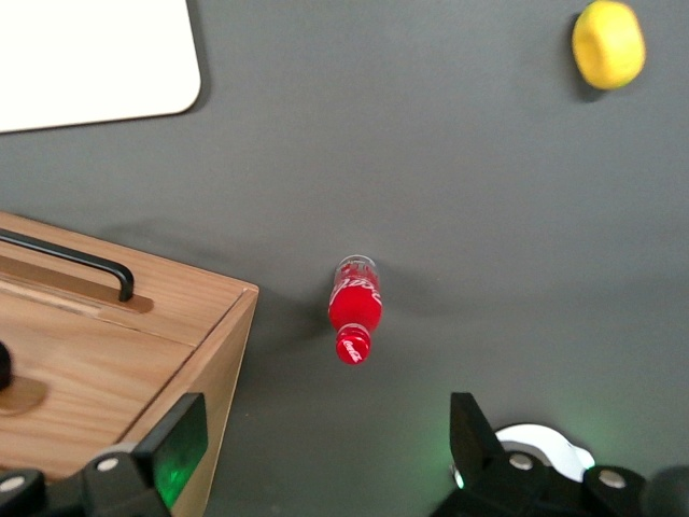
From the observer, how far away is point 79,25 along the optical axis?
1.399 feet

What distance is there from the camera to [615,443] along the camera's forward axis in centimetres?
57.9

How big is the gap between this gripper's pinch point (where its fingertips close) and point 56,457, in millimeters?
168

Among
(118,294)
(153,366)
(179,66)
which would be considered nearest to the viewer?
(153,366)

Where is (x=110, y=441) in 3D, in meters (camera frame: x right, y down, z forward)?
(-0.138, 0.105, 0.237)

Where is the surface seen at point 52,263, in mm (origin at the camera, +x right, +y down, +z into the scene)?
(-286, 4, 396)

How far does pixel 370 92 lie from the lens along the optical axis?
44.5cm

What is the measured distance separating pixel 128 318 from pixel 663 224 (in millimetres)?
584

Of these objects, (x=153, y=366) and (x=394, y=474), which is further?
(x=394, y=474)

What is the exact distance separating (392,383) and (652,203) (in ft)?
1.258

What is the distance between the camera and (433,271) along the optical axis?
1.657ft

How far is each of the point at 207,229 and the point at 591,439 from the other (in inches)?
23.28

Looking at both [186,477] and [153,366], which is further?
[153,366]

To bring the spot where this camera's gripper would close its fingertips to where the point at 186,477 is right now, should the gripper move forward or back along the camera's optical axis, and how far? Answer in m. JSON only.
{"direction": "back", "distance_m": 0.029}

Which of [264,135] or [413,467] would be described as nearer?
[264,135]

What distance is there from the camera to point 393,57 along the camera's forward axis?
435mm

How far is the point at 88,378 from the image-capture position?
0.905 feet

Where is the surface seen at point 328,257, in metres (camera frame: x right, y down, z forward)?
(-0.025, -0.001, 0.501)

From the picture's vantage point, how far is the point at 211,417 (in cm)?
42.4

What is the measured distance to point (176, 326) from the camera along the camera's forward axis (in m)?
0.365

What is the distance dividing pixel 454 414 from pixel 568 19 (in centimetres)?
45.9

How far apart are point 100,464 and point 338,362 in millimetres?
451

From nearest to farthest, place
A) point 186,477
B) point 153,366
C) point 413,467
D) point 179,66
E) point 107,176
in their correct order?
point 186,477
point 153,366
point 179,66
point 107,176
point 413,467

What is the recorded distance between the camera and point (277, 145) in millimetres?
462

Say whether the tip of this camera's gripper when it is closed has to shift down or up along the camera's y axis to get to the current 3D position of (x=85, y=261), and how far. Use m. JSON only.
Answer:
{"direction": "up", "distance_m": 0.051}

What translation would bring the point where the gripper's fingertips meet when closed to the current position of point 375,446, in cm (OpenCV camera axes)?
(4.6, 21.0, 42.6)

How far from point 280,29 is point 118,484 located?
44.3cm
